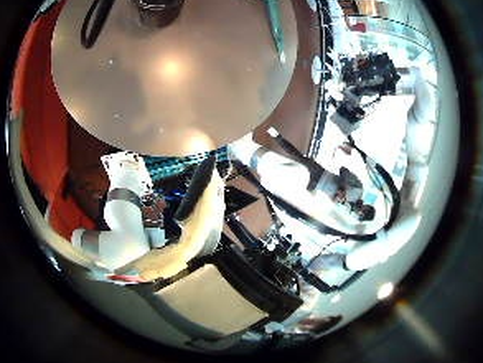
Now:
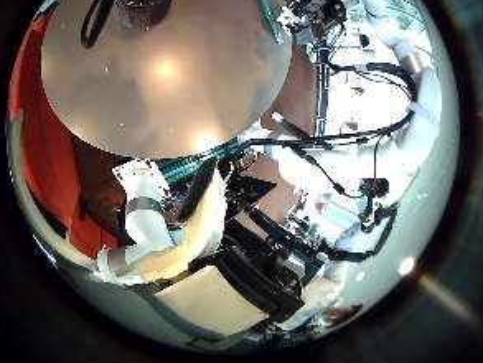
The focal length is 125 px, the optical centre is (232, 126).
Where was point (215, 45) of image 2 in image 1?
[219, 55]
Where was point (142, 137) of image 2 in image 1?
[135, 131]
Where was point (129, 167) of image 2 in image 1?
[117, 158]
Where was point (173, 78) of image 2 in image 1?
[175, 80]
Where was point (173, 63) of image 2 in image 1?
[177, 66]
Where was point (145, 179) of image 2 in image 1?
[131, 172]
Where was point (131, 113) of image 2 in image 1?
[128, 106]
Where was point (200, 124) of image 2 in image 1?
[192, 128]
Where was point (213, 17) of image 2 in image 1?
[222, 27]
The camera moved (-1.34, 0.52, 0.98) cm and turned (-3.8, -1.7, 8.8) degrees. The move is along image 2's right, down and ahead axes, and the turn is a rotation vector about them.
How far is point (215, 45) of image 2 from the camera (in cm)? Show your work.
In image 1: (219, 55)
Lens distortion: too large to triangulate
Estimated depth ≈ 29.9 cm
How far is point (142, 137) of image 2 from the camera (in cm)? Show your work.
In image 1: (135, 131)
Lens distortion: too large to triangulate
Estimated depth ≈ 24.8 cm
